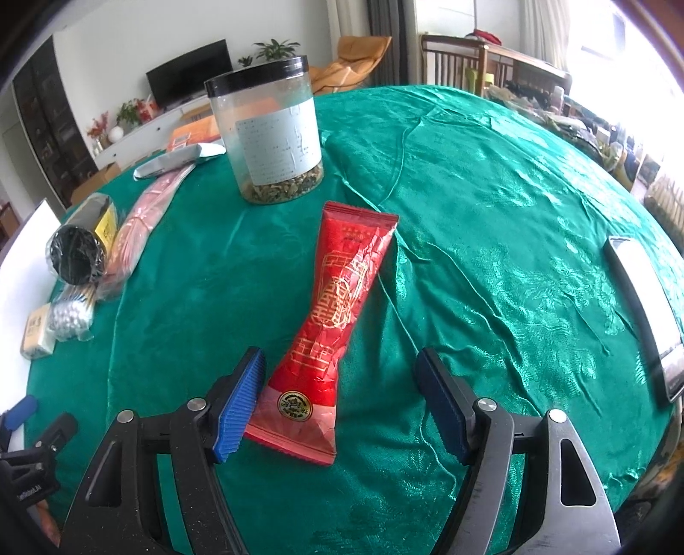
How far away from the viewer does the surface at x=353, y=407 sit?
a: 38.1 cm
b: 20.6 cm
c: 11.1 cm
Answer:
c
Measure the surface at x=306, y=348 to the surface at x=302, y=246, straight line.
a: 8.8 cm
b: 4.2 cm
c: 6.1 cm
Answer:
a
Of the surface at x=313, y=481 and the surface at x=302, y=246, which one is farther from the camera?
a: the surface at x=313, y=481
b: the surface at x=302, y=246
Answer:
b
